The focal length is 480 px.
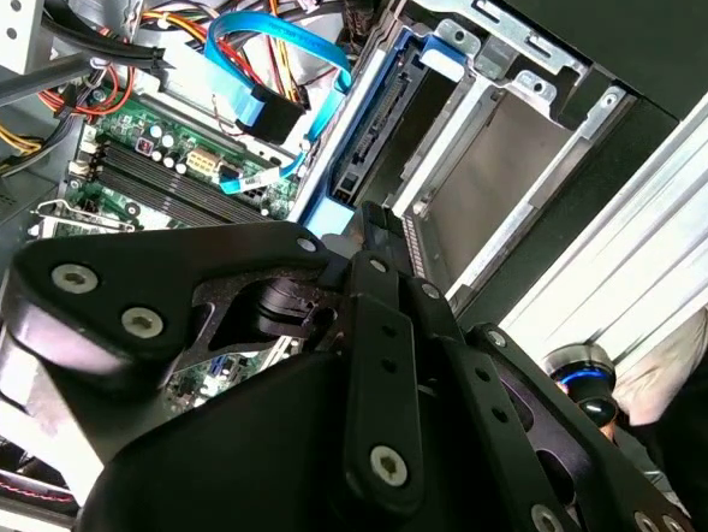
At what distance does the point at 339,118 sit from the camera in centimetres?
20.3

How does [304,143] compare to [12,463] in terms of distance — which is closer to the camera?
[304,143]

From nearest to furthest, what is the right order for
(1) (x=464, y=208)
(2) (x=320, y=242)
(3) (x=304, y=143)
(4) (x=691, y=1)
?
(2) (x=320, y=242) < (4) (x=691, y=1) < (3) (x=304, y=143) < (1) (x=464, y=208)

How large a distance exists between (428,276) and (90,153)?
0.242 metres

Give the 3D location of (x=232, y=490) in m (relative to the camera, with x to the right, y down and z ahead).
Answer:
(-0.015, 0.028, 0.059)

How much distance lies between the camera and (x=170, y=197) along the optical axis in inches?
13.86

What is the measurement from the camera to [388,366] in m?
0.086

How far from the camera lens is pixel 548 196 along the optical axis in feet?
0.628

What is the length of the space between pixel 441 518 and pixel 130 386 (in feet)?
0.163

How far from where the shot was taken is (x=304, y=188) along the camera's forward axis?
0.703 ft

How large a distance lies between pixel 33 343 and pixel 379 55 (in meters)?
0.160

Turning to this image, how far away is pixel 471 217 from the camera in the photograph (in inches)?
11.39

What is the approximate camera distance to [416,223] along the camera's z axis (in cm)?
35.5

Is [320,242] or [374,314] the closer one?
[374,314]

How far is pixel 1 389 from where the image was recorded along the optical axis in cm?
7.6

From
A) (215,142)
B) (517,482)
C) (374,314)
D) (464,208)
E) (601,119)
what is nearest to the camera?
(517,482)

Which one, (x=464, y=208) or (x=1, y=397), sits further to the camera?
(x=464, y=208)

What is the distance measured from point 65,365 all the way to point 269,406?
1.20 inches

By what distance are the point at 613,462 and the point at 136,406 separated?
8.9 centimetres

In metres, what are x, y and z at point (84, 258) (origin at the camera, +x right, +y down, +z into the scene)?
(-0.044, -0.001, 0.076)

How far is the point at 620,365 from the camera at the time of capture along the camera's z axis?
457 millimetres

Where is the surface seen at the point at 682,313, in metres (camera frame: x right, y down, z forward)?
(0.295, 0.043, 0.428)
